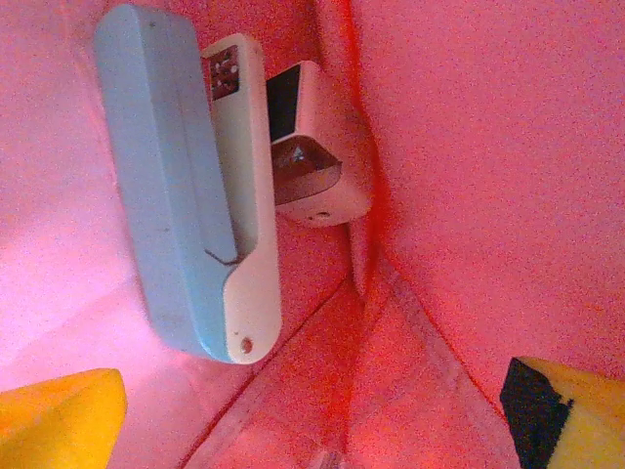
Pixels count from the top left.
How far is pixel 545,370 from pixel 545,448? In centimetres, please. ~1.5 centimetres
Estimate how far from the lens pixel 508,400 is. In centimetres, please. ~9.1 centimetres
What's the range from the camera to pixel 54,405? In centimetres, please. ~7.2 centimetres
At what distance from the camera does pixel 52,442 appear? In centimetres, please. ~7.0 centimetres
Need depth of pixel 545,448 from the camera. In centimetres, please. ~7.7 centimetres
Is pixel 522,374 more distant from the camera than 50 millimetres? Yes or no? yes
